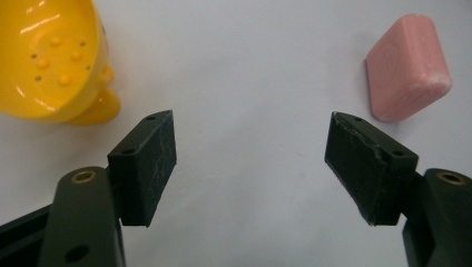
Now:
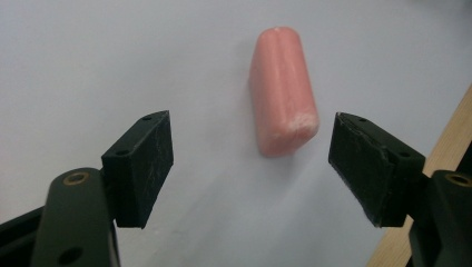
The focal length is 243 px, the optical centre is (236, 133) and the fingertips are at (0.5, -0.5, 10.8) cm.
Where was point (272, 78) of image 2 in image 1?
[412, 46]
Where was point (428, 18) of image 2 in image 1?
out of view
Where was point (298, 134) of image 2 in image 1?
[435, 87]
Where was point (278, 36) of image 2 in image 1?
[418, 20]
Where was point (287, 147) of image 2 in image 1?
[413, 104]
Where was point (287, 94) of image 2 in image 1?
[427, 58]
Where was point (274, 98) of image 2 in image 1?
[415, 58]
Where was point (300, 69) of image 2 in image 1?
[436, 45]
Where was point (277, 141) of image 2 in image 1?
[410, 93]
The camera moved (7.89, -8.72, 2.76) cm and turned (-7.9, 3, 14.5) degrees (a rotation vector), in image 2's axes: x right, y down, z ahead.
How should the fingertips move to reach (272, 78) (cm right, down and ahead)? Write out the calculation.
Match in image 1: (412, 46)
Lens distortion: small
With the camera's turn undone = (412, 46) rotated by (7.9, -3, -14.5) degrees = (373, -32)
Parallax in y = -32 - 78 = -110 px
Pixels from centre = -32 - 133 = -165 px
Depth = (focal length · move down - pixels from centre · move ahead) / parallax = (243 · (-8.72) - (-165) · 2.76) / (-110) = (-2118.96 - (-455.4)) / (-110) = -1663.56 / (-110) = 15.1 cm
Right of the camera = (x - centre x) · depth / focal length = (272 - 236) · 15.1 / 243 = 2.2 cm
Down from the camera = (y - centre y) · depth / focal length = (78 - 133) · 15.1 / 243 = -3.4 cm
Offset = (right, down, depth) - fingertips = (2.2, -3.4, 15.1) - (0.5, -0.5, 10.8) = (1.7, -2.9, 4.3) cm
Between the fingers? no
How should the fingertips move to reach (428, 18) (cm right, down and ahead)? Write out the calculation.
Match in image 1: out of view, so can't triangulate
Estimated depth ≈ 24.5 cm
Right of the camera ≈ 19.6 cm
Down from the camera ≈ -11.8 cm
Offset = (right, down, depth) - fingertips = (19.6, -11.8, 24.5) - (0.5, -0.5, 10.8) = (19.1, -11.3, 13.7) cm
Between the fingers? no
